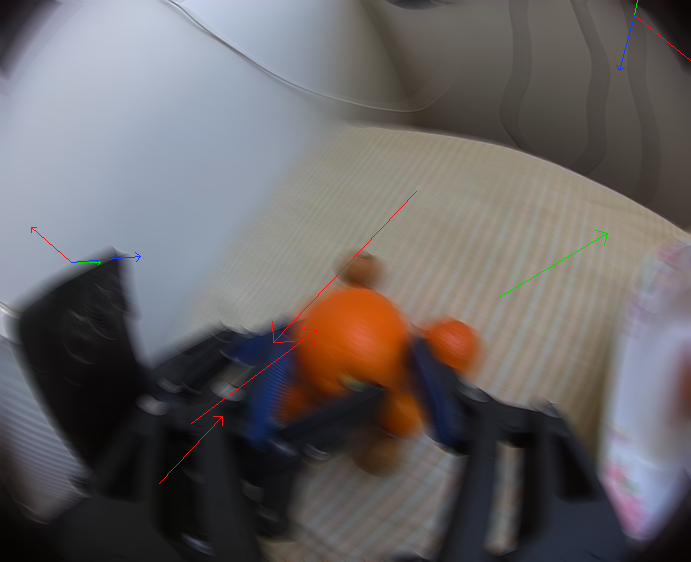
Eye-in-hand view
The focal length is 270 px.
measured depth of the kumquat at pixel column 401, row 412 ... 122mm.
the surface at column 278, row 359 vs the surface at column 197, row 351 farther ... The surface at column 197, row 351.
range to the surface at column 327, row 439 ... 81mm.
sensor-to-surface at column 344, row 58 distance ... 276mm.
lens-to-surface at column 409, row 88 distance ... 369mm.
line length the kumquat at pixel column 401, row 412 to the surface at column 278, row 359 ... 71mm.
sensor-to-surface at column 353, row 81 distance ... 304mm.
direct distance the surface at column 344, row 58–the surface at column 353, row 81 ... 38mm.
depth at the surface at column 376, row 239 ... 199mm.
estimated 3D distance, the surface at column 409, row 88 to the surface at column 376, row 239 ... 347mm.
